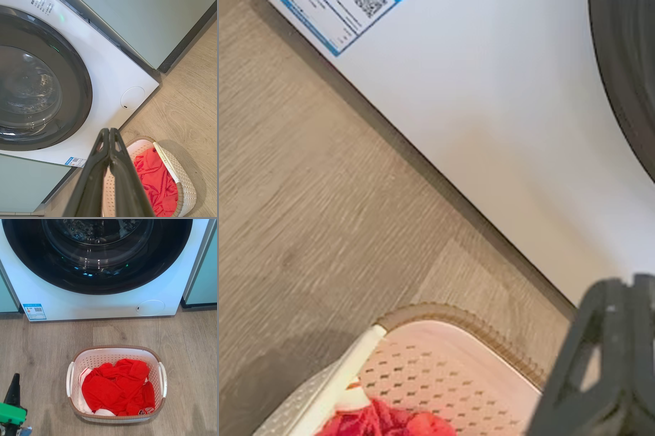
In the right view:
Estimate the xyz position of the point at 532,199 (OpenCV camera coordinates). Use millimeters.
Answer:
(86, -17, 650)

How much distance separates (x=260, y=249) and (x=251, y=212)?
0.031 m

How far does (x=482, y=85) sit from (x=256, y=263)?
0.219m

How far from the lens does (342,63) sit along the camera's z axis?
25.43 inches

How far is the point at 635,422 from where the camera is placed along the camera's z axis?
8.0cm

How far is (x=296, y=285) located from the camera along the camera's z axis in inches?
23.23

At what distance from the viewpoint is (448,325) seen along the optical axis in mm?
472

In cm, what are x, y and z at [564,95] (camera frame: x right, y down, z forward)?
(9.9, -9.8, 55.5)

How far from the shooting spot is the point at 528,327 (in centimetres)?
72.0

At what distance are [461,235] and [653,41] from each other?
1.000ft

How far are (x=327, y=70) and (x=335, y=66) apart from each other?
0.119 ft

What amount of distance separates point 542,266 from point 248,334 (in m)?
0.283

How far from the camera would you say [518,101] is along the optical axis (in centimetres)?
58.2

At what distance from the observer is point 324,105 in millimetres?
670

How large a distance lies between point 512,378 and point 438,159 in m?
0.249

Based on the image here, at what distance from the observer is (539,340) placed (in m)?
0.725

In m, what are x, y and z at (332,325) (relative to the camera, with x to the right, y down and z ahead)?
(-0.077, 0.084, 0.595)

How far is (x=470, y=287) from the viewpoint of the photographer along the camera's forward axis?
0.691m
